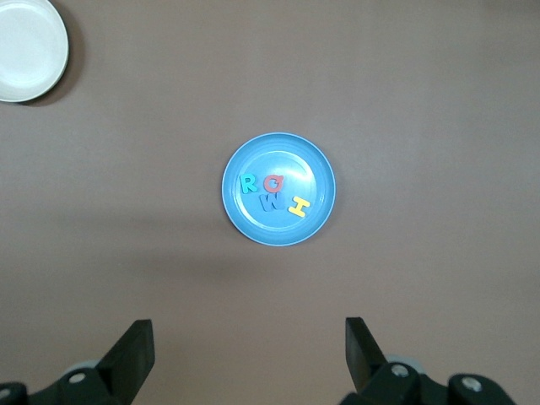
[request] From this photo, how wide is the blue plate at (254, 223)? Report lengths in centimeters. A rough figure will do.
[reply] Roughly 20 centimeters.
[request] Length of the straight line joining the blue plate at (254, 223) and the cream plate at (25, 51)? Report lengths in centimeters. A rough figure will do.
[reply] I get 51 centimeters.
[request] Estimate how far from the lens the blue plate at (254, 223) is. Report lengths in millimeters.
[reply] 586 millimeters or so.
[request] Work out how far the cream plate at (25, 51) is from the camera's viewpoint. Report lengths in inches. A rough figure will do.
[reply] Depth: 23 inches.
